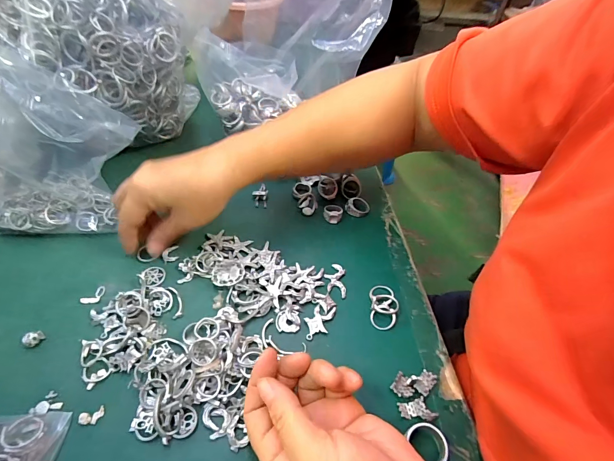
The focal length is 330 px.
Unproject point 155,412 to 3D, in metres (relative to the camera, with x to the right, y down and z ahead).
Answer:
(-0.107, 0.128, 0.225)

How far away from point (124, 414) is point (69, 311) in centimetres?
10.7

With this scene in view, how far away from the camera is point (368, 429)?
19.8 centimetres

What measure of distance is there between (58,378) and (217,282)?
0.135 metres

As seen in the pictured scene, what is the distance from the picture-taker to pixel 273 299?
0.954 ft

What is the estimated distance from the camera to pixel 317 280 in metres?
0.312

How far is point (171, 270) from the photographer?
0.308 meters

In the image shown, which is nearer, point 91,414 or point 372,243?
point 91,414

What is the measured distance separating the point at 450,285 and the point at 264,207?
97.2 centimetres

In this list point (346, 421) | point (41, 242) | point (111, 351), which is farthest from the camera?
point (41, 242)

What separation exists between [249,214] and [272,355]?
0.611 ft

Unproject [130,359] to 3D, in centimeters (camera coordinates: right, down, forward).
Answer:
(-13.6, 10.0, 24.8)

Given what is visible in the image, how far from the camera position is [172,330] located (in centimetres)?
27.0

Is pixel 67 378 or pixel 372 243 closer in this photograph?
pixel 67 378

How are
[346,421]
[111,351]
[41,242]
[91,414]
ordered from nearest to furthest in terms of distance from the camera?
[346,421]
[91,414]
[111,351]
[41,242]

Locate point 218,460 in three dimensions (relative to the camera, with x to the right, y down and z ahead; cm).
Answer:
(-6.0, 15.5, 21.5)

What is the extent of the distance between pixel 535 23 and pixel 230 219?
294mm

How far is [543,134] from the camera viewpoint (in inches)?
8.34

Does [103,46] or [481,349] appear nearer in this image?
[481,349]

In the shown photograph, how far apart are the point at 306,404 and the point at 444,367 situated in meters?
0.128

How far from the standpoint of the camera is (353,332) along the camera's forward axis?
0.284m

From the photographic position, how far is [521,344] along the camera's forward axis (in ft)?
0.681

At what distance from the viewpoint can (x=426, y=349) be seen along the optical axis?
27.9cm
